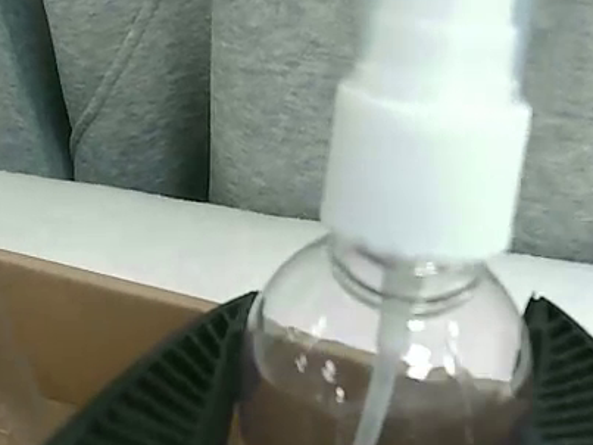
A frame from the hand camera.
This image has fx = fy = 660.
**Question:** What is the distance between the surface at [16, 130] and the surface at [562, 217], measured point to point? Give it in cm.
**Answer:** It comes to 29.5 centimetres.

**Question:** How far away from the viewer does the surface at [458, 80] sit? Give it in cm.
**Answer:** Roughly 8.7 centimetres from the viewpoint.

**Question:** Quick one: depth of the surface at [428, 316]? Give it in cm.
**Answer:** Close to 10.1 centimetres.

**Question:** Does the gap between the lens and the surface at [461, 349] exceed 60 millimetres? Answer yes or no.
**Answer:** yes

